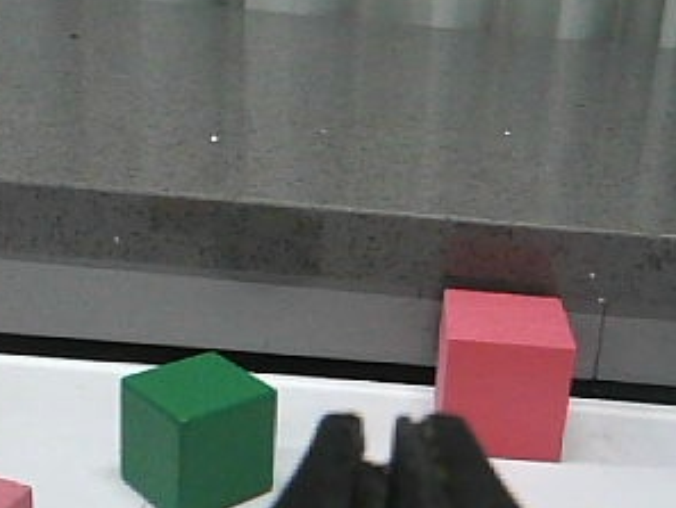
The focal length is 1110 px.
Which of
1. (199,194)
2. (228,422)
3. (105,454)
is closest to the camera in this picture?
(228,422)

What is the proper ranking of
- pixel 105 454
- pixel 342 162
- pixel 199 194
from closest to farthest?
pixel 105 454, pixel 199 194, pixel 342 162

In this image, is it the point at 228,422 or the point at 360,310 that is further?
the point at 360,310

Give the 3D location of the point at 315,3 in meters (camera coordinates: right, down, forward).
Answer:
(-0.023, -0.261, 1.162)

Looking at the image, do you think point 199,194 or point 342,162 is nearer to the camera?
point 199,194

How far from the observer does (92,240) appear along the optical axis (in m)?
0.579

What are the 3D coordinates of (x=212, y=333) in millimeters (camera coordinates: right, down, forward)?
(-66, 42, 597)

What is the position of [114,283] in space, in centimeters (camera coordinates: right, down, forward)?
(-11.5, 1.5, 58.9)

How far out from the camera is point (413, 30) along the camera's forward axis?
44.09 inches

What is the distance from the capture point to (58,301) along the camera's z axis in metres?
0.595

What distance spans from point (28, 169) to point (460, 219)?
0.735 ft

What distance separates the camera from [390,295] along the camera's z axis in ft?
1.897

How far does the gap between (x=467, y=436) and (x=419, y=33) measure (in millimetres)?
1024

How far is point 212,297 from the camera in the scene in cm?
58.8

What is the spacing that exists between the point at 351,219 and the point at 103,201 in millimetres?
125

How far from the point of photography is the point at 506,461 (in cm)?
52.1

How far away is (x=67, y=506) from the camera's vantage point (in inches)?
18.48

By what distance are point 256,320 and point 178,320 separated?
0.041 m

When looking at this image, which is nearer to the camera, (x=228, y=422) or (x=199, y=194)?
(x=228, y=422)

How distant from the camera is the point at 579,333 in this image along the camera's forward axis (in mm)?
578

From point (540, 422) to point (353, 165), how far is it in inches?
7.75

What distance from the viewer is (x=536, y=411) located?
514 mm

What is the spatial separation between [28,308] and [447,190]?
0.230 meters
